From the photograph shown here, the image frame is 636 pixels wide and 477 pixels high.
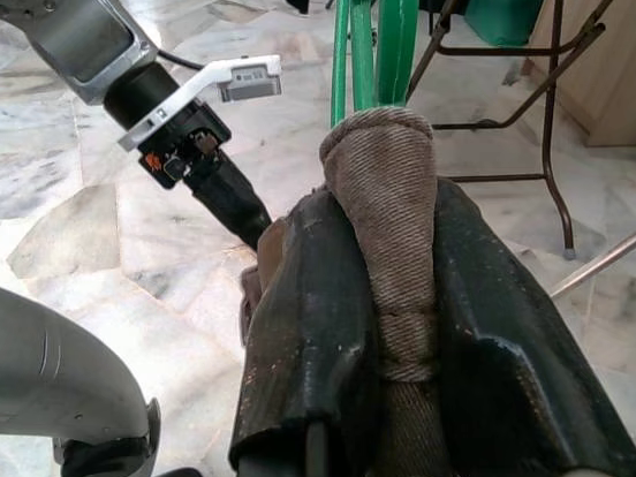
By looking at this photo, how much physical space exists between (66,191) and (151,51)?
1.095 metres

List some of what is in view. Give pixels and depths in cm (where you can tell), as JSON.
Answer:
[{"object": "trousers", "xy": [385, 166], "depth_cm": 6.9}, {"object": "hanger", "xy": [368, 28]}]

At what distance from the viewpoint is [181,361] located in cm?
92.0

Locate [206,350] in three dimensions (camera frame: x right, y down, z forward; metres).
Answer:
(-0.219, 0.223, 0.937)

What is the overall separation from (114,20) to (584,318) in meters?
1.064

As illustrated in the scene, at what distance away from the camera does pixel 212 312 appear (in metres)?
0.995

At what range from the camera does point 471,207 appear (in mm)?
75

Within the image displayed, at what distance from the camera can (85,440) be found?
42.4 cm

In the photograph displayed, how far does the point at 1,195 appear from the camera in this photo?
1.222 m

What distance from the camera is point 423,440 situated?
63mm

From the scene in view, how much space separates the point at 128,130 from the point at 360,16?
0.211 meters

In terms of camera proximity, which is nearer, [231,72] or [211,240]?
[231,72]

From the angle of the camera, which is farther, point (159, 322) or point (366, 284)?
point (159, 322)

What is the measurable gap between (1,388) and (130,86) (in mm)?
214

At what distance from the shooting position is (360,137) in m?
0.072

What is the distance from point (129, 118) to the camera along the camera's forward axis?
29.8 cm

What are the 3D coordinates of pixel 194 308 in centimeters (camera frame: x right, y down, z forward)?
(-26.1, 14.8, 100.1)

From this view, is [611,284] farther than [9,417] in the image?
Yes
